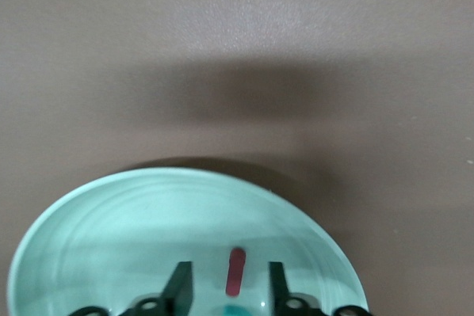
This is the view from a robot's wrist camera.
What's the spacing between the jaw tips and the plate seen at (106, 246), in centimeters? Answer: 7.2 cm
